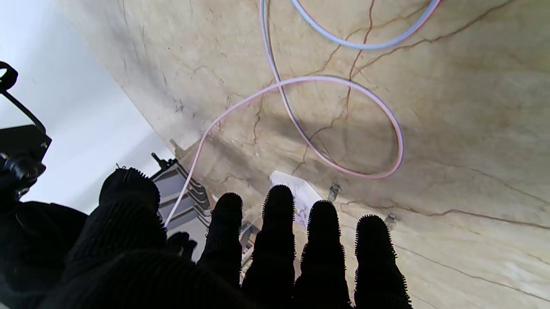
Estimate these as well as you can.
distance from camera to pixel (331,84)?
A: 33.1 cm
B: 21.9 cm
C: 14.5 cm
D: 9.6 cm
Answer:
C
Is pixel (173,165) nearer to the camera than pixel (298,196), or the other way round?
A: pixel (298,196)
B: pixel (173,165)
Answer:
A
How far away from the viewer does pixel (131,140) sit?
A: 72.9 cm
B: 35.9 cm
C: 147.8 cm
D: 17.7 cm
Answer:
C
Find the depth of pixel (498,298).
A: 43.3 cm
B: 9.9 cm
C: 26.5 cm
D: 16.2 cm
Answer:
D
Which is farther away in this picture, pixel (467,147) or pixel (171,33)?
A: pixel (171,33)
B: pixel (467,147)
Answer:
A
Taking depth into account, what's the distance between pixel (331,84) and pixel (298,196)?
A: 14.0 cm
B: 9.2 cm
Answer:
A
